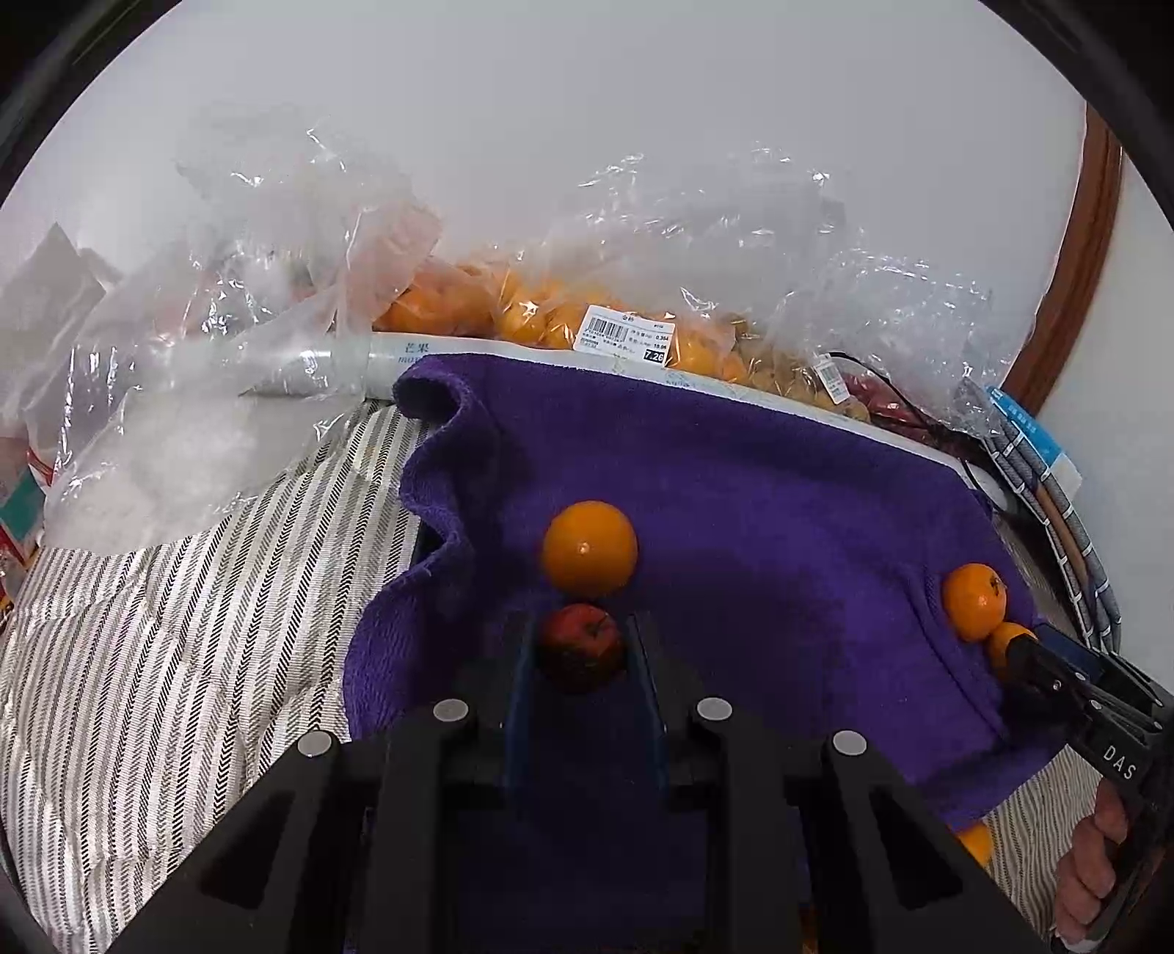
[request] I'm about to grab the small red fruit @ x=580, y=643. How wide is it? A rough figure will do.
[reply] The width across the small red fruit @ x=580, y=643 works out to 2 centimetres.
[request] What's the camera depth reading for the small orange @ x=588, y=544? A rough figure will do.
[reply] The small orange @ x=588, y=544 has a depth from the camera of 14 centimetres.
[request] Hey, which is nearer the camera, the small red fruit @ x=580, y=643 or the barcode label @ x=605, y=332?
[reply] Of the barcode label @ x=605, y=332 and the small red fruit @ x=580, y=643, the one nearer the lens is the small red fruit.
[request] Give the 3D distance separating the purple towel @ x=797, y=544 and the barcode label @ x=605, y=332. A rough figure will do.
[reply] The 3D distance between the purple towel @ x=797, y=544 and the barcode label @ x=605, y=332 comes to 17 centimetres.
